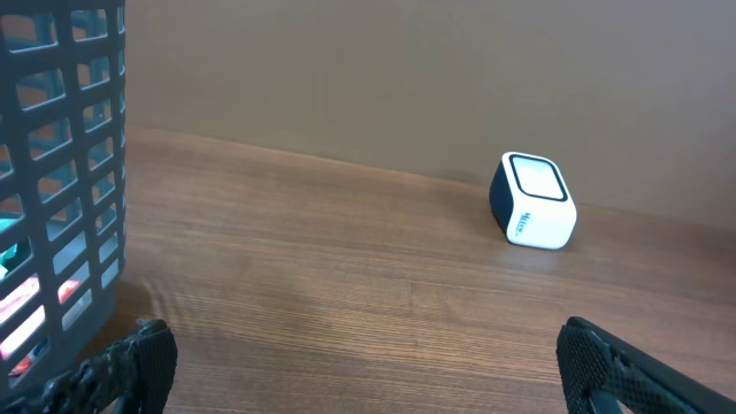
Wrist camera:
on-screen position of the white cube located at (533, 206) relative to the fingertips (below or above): above
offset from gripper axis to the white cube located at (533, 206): right: 20.9 cm, down: 13.6 cm
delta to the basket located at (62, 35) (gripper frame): left: 13.6 cm, up: 6.9 cm, forward: 11.1 cm
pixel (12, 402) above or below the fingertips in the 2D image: below
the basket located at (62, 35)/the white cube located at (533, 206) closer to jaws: basket
